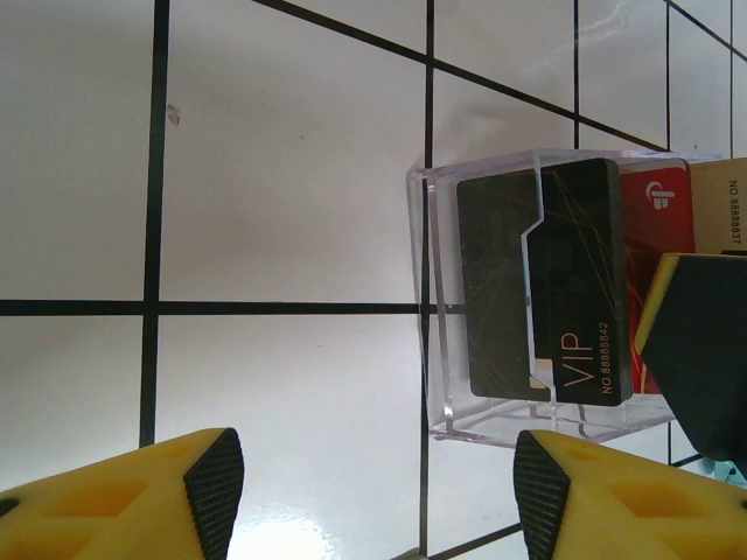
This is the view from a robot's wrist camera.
- Lateral shift needed to align the end effector with the red credit card @ (657, 198)?
- The left-right offset of the red credit card @ (657, 198) with respect to the end effector is 0.104 m to the right.
- Quick one: fingertip distance to the tan credit card @ (719, 181)?
- The tan credit card @ (719, 181) lies roughly 0.166 m from the fingertips.
- How far ahead of the fingertips, along the approach axis, is the red credit card @ (657, 198)?
- The approach-axis offset between the TCP and the red credit card @ (657, 198) is 0.097 m.
- Looking through the gripper camera, what's the vertical distance between the gripper's aim line and the red credit card @ (657, 198)?
- In the wrist camera image, the vertical offset of the red credit card @ (657, 198) from the gripper's pointing line is 0.025 m up.
